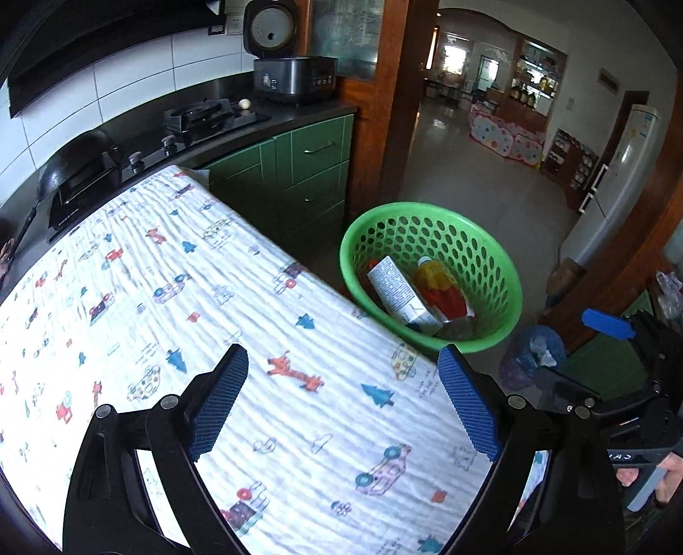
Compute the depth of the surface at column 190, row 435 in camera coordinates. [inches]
2.2 in.
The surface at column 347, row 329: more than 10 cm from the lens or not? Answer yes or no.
Yes.
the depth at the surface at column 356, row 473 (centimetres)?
16.5 cm.
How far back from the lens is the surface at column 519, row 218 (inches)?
74.5 in.
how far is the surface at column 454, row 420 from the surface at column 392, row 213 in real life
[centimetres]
32.1 cm.
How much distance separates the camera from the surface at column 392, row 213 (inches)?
16.5 in.
